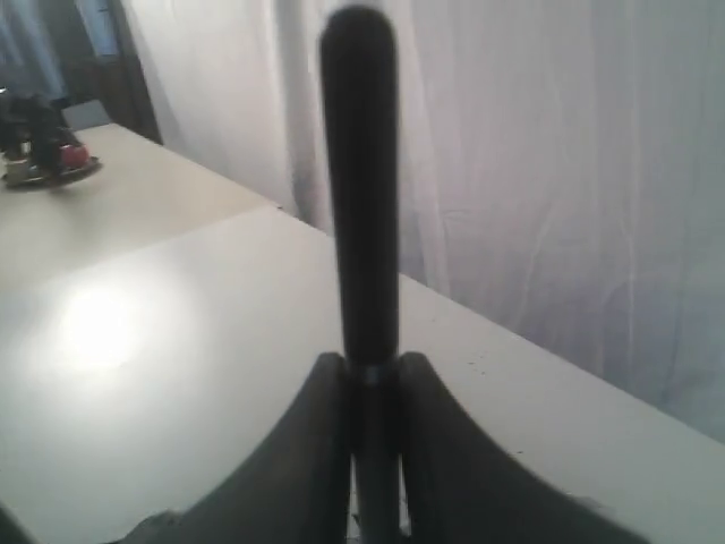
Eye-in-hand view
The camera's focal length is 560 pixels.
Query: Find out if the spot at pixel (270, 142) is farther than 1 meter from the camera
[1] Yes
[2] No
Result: [1]
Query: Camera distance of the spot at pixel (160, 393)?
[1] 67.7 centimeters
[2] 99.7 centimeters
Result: [1]
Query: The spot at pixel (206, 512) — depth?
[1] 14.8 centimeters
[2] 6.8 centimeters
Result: [2]
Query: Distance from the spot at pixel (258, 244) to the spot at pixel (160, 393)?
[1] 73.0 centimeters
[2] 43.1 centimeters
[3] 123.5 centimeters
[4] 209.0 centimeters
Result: [2]
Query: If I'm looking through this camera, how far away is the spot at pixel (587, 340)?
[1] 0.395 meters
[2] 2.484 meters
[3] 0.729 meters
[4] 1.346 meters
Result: [3]
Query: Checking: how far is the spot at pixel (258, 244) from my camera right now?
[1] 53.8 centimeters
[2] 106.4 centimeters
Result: [2]
